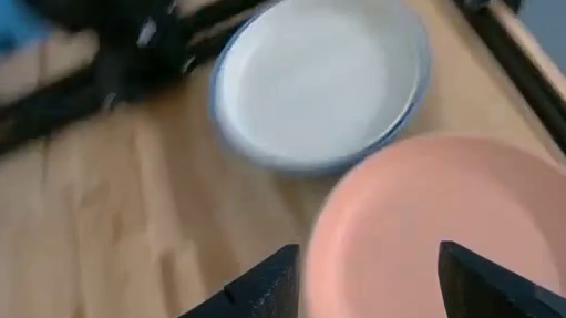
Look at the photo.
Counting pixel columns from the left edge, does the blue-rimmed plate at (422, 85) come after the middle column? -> yes
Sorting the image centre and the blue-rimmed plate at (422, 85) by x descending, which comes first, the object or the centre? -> the object
